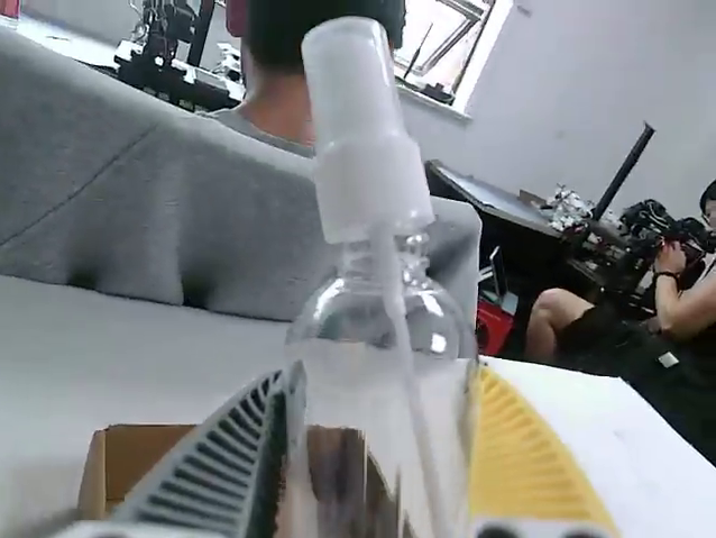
- For this image, is the bottle @ (x=376, y=358) less than 0.19 m away from the camera?
= yes
- For this image, is the spot at pixel (x=65, y=292) less than 1 m away from the camera?
= yes
- For this image, is the box @ (x=112, y=475) less than 0.2 m away from the camera?
= no
- For this image, is the spot at pixel (x=620, y=56) less than 5 m away from the camera?
= yes
- For this image, is the spot at pixel (x=11, y=508) less than 0.36 m away from the camera?
= yes
